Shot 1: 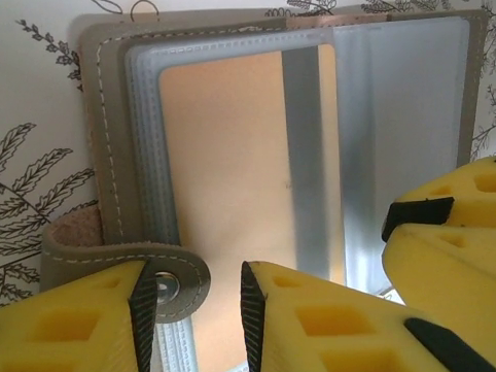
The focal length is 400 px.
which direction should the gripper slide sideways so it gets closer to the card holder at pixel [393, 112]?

Right

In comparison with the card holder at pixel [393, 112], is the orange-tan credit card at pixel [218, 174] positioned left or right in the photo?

Left

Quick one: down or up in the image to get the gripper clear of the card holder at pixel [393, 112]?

Down

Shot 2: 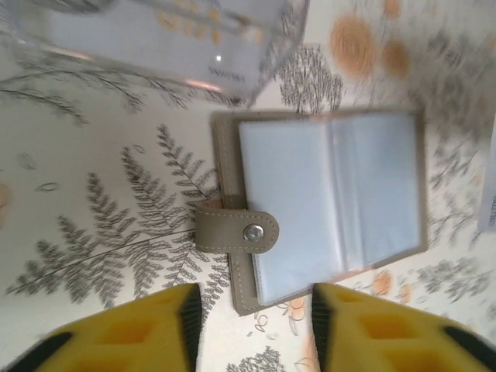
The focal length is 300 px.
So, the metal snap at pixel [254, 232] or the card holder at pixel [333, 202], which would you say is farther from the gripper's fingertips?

The card holder

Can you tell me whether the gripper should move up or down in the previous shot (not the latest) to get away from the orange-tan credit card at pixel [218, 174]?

Down

